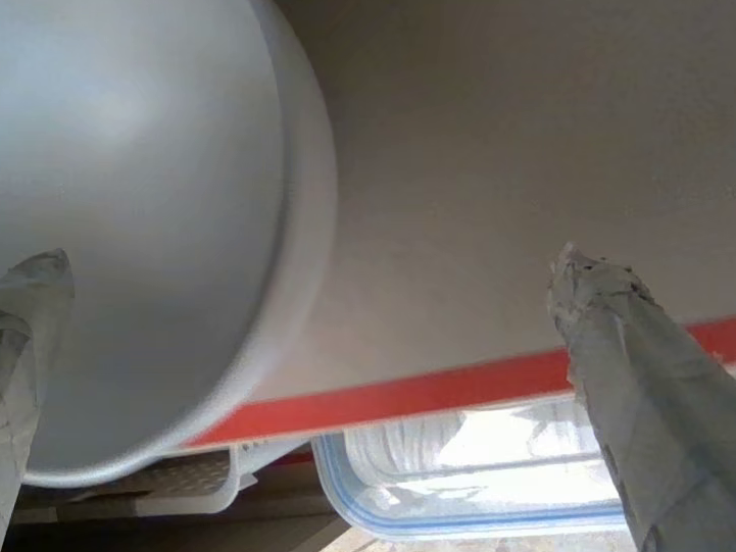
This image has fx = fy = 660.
The dish near (87, 184) has a depth from the camera of 0.164 m.
Going straight from the dish near (87, 184) to the spot at (609, 194) covers 0.124 m.
Relative to the camera, the spot at (609, 194) sits at a depth of 0.145 m.
Measured from the camera, the closer of the spot at (450, 518) and the spot at (601, 194) is the spot at (601, 194).
